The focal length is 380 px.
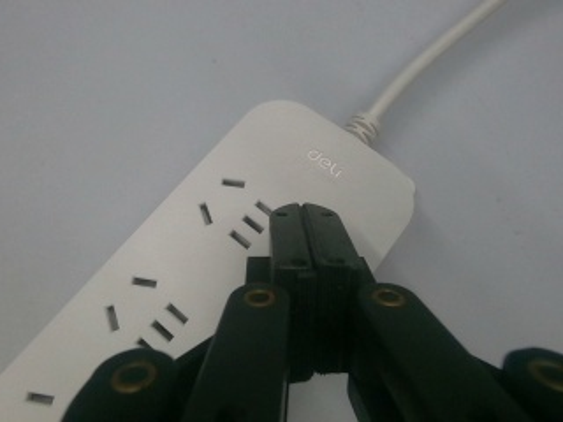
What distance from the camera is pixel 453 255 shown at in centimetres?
15.5

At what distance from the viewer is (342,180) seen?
129mm

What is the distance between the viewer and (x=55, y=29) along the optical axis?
0.608 feet

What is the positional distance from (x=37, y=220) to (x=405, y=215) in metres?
0.144

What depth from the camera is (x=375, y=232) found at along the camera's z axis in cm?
12.4

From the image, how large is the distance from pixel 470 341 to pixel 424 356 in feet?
0.341

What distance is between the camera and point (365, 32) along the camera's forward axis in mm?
189

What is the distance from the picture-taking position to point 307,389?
125 mm

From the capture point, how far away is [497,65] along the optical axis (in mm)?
185

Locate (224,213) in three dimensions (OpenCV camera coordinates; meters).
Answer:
(-0.019, 0.001, 0.124)

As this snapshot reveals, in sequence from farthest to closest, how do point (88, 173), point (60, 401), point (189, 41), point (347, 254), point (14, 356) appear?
point (189, 41) > point (88, 173) > point (14, 356) > point (60, 401) > point (347, 254)

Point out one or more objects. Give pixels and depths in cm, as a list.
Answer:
- strip (196, 264): 11.8 cm

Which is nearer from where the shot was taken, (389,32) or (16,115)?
(16,115)

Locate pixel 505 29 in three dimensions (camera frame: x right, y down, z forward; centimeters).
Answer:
(10.9, -8.9, 19.2)

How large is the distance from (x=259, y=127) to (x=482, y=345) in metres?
0.114

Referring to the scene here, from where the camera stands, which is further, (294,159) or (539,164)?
(539,164)

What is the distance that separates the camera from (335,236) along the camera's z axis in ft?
0.281
